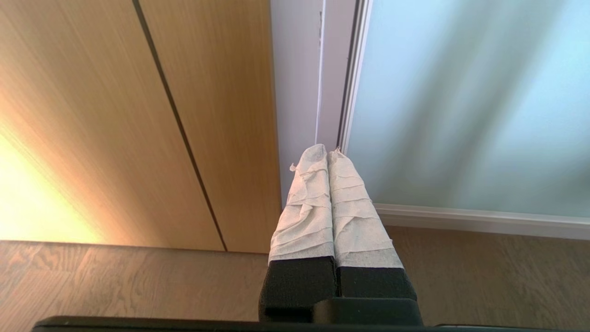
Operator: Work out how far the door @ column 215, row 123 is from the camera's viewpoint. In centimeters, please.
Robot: 48.9
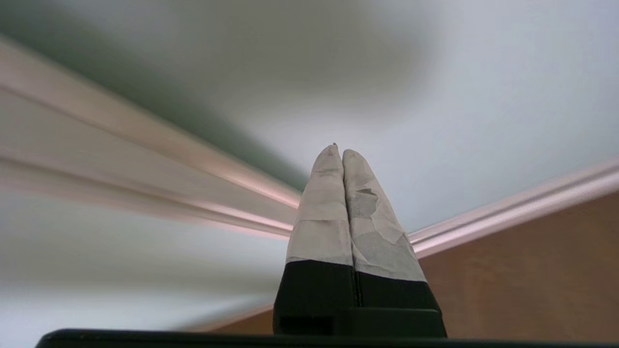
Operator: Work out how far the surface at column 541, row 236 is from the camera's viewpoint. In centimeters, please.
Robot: 72.8
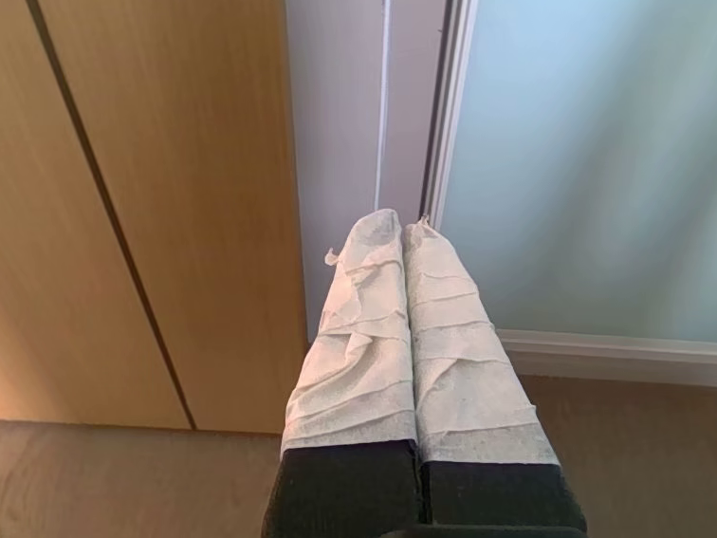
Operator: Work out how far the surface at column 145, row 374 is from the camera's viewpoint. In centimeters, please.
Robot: 72.7
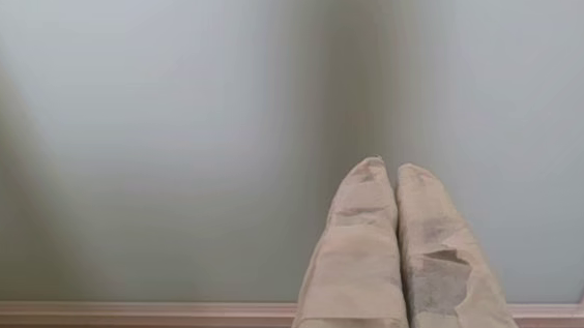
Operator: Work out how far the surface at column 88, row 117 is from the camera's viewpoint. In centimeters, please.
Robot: 65.0
